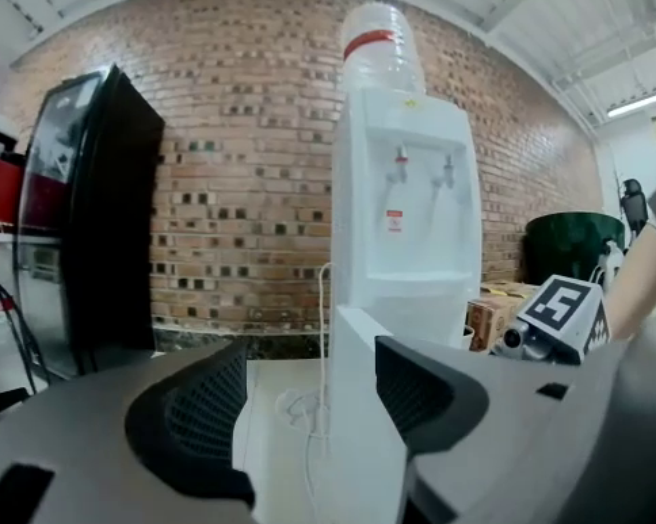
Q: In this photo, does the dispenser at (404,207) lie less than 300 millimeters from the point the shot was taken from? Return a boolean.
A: false
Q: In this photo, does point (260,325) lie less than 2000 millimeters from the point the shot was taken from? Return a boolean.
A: true
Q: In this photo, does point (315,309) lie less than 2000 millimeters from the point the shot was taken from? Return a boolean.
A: true
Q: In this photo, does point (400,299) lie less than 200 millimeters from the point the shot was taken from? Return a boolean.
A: false
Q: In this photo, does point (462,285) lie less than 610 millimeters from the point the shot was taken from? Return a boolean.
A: true
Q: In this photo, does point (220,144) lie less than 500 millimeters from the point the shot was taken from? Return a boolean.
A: false
